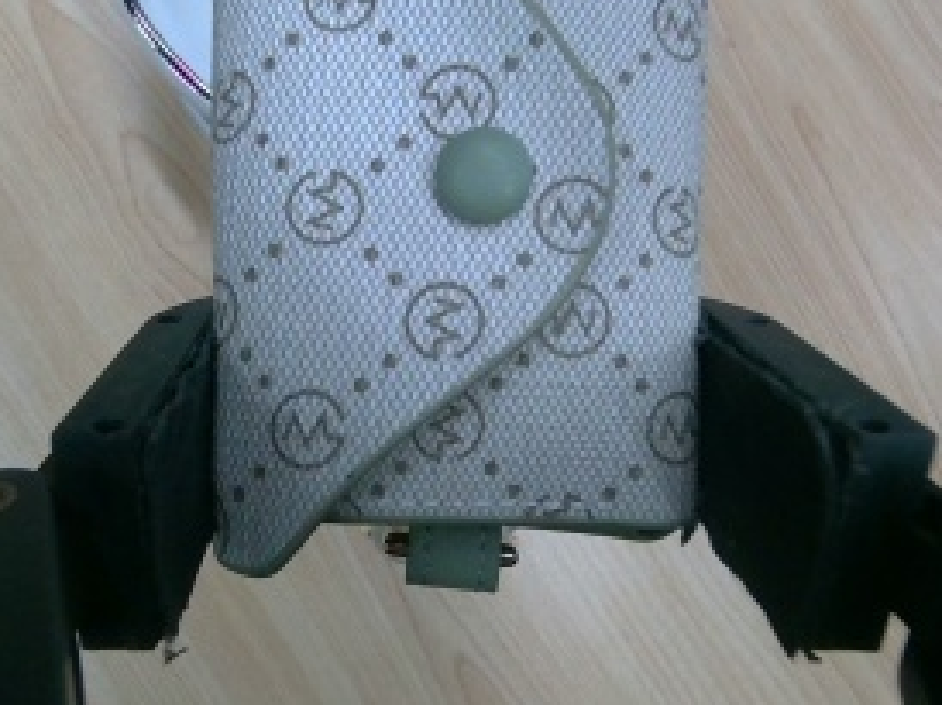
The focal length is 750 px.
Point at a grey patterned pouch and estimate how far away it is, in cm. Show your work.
Position in the image: (458, 345)
Endpoints: (218, 230), (696, 230)
Apparent size = 696 − 218 = 478 px
Real size ≈ 5.0 cm
Distance = focal length × real size ÷ apparent size = 750 × 5.0 ÷ 478 = 7.8 cm
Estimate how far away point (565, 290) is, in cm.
7.6
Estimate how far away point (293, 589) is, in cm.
25.1
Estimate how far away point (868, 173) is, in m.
0.29
